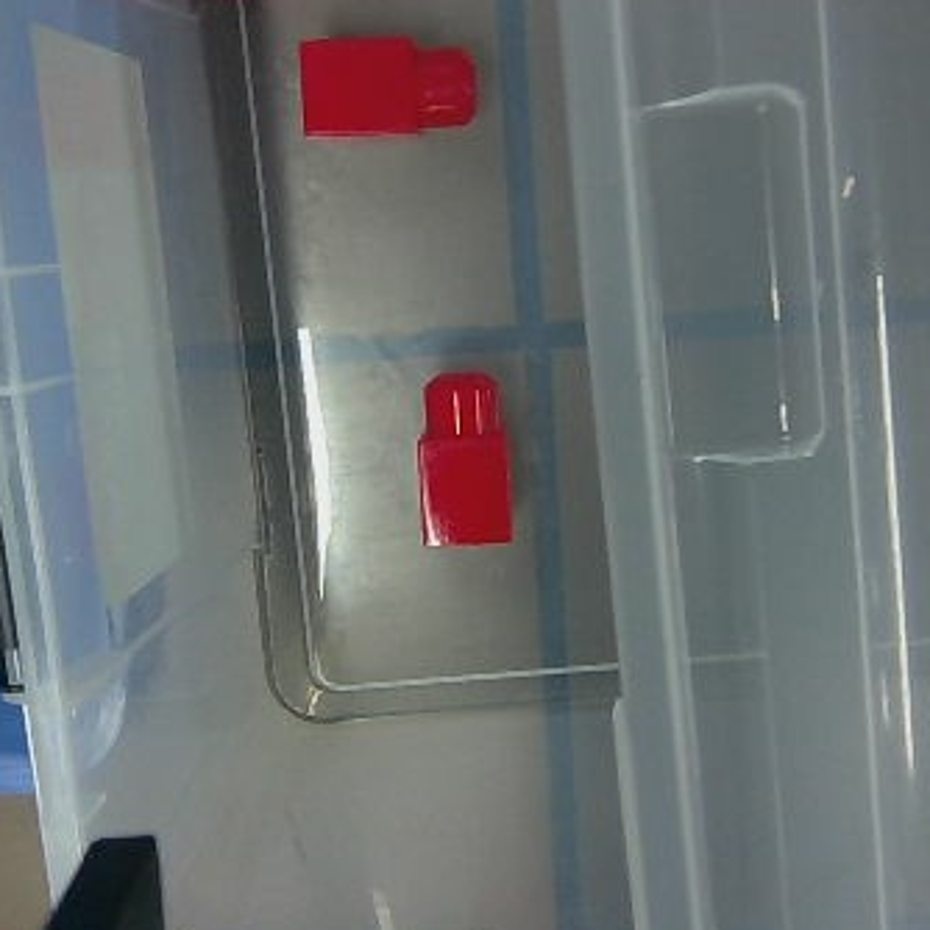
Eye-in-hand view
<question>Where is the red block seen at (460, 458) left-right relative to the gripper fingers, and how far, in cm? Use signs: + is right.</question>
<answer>-1.0</answer>
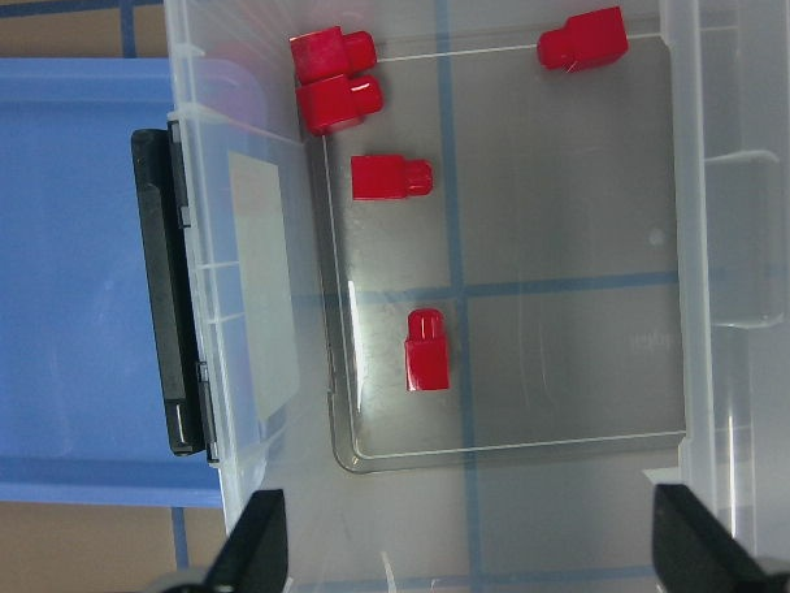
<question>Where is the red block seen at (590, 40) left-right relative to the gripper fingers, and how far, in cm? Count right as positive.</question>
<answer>+10.6</answer>
